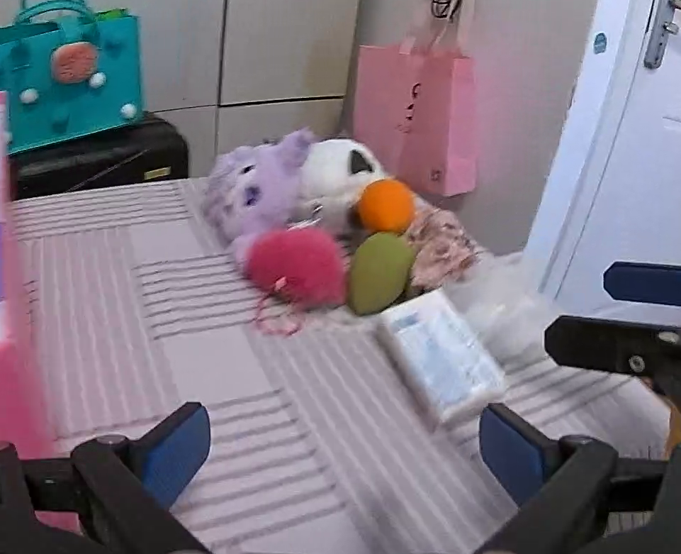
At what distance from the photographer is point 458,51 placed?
929 mm

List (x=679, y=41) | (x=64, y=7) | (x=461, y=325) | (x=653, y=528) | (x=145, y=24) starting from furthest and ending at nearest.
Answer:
(x=145, y=24) > (x=679, y=41) > (x=64, y=7) > (x=461, y=325) > (x=653, y=528)

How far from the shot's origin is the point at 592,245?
986mm

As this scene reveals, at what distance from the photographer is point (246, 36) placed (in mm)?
1075

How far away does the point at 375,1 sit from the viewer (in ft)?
3.798

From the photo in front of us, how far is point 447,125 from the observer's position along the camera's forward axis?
0.908 m

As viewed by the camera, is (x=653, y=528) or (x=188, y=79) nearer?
(x=653, y=528)

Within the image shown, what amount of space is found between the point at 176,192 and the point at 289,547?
0.335m

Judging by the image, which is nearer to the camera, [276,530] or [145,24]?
[276,530]

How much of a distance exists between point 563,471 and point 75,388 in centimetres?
24.4

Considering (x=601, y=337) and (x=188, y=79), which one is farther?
(x=188, y=79)

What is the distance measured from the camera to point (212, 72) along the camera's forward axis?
3.552 ft

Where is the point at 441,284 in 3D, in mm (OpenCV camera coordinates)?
(64, 5, 332)

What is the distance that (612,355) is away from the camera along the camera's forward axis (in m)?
0.163

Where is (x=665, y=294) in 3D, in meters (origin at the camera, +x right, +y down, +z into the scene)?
(0.140, 0.007, 0.197)

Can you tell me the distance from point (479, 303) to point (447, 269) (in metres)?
0.033

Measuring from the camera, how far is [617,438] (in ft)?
0.909

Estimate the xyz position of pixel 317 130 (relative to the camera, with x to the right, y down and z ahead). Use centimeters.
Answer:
(-6.0, -37.7, 132.8)

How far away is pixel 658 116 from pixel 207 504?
102.9 centimetres

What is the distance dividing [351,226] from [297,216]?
0.042 m

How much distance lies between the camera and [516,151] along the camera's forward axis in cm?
88.6

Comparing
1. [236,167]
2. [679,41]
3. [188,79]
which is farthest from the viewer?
[188,79]

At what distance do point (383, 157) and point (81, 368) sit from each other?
3.005 feet
